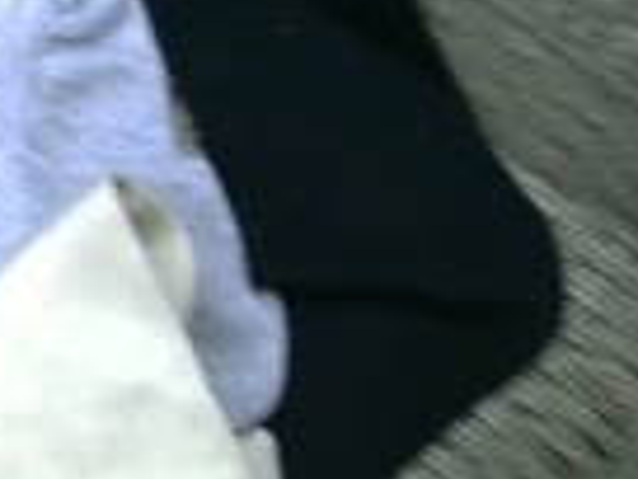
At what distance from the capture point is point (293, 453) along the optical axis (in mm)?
266

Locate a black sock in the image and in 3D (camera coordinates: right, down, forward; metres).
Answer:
(363, 129), at (0.011, -0.030, 0.287)

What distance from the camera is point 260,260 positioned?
0.894 feet

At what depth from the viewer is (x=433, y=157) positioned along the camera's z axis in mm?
288

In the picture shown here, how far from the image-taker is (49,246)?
0.767 ft

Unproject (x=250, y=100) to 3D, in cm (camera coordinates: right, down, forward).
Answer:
(-2.0, -3.8, 28.7)

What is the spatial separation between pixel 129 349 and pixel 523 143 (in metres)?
0.13

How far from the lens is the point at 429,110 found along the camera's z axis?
0.29 m

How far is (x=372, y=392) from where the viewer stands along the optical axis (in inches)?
10.73

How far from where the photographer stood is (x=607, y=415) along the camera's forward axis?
28.2cm

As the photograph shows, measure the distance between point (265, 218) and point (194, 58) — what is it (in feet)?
0.17

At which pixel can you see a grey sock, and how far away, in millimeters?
[35,77], 270 millimeters

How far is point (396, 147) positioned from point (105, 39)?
3.36 inches

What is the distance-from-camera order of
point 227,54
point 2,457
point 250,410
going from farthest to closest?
point 227,54 > point 250,410 > point 2,457

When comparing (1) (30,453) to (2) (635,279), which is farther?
(2) (635,279)

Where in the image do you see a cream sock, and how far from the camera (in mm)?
(72, 457), 230 mm

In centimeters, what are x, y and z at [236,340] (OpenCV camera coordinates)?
(-2.2, 2.7, 26.6)

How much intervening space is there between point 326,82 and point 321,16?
1.9 centimetres

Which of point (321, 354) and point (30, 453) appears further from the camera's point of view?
point (321, 354)

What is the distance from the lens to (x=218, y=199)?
276 millimetres
